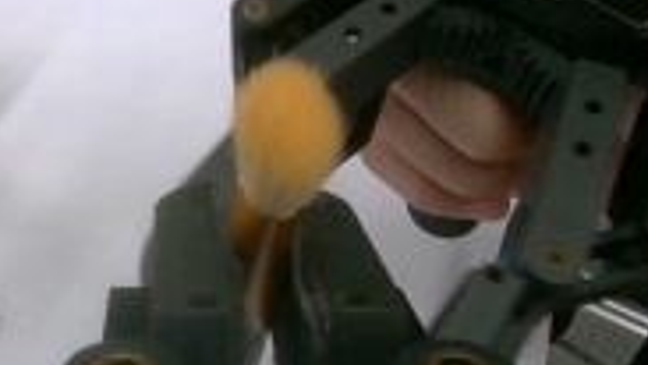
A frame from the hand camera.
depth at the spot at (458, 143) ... 21.3 centimetres
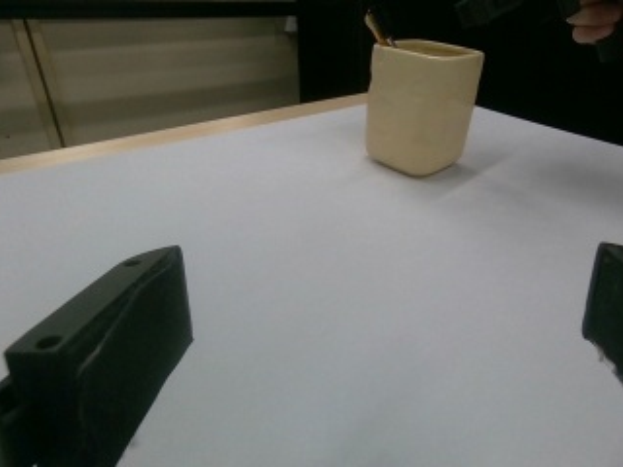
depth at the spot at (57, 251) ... 28.0 centimetres
